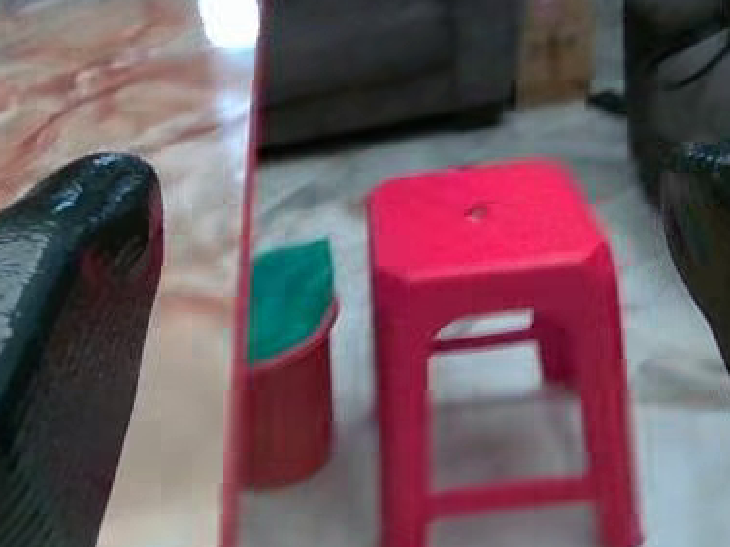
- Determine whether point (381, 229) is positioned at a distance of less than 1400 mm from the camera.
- Yes
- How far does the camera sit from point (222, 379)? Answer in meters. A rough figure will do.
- Around 0.29 m.
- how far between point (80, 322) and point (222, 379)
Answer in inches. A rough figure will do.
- 9 in
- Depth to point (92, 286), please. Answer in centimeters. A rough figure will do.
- Depth: 7 cm.
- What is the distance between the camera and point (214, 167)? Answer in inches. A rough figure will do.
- Somewhere near 18 in.
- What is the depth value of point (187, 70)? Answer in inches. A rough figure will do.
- It's 25 in away.
